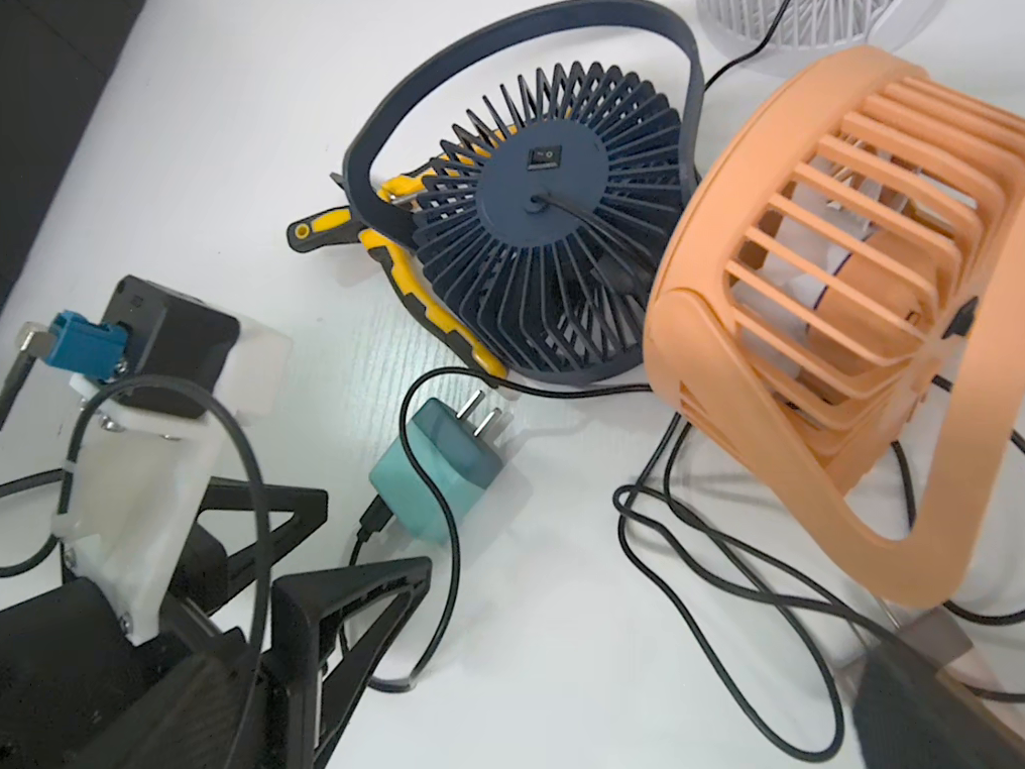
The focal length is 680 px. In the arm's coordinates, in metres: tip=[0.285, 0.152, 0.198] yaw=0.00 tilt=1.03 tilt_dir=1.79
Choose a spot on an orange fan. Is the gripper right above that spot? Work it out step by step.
Orange fan: at (885, 199)
Going straight down, the gripper lands at: (712, 721)
Offset right in the picture: about 0.074 m
Offset up in the picture: about 0.111 m
Picture right, in the arm's axes = (cos(yaw), sin(yaw)) = (cos(0.00), sin(0.00)) = (1.000, 0.000)
Picture up, in the arm's axes = (-sin(yaw), cos(yaw)) = (0.000, 1.000)
Move = offset right * picture right + offset up * picture up = 0.074 * (1.000, 0.000) + 0.111 * (0.000, 1.000) = (0.074, 0.111) m
New position = tip + move = (0.285, 0.152) + (0.074, 0.111) = (0.359, 0.263) m
Length of the move = sqrt(0.074^2 + 0.111^2) = 0.133 m
Lined up (within 0.02 m)? 0.133 >= 0.02, so no
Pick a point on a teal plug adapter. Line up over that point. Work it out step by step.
Teal plug adapter: at (461, 463)
Going straight down, the gripper lands at: (712, 721)
Offset right in the picture: about -0.093 m
Offset up in the picture: about 0.090 m
Picture right, in the arm's axes = (cos(yaw), sin(yaw)) = (cos(0.00), sin(0.00)) = (1.000, 0.000)
Picture up, in the arm's axes = (-sin(yaw), cos(yaw)) = (0.000, 1.000)
Move = offset right * picture right + offset up * picture up = -0.093 * (1.000, 0.000) + 0.090 * (0.000, 1.000) = (-0.093, 0.090) m
New position = tip + move = (0.285, 0.152) + (-0.093, 0.090) = (0.192, 0.242) m
Length of the move = sqrt((-0.093)^2 + 0.090^2) = 0.129 m
Lined up already (within 0.02 m)? 0.129 >= 0.02, so no
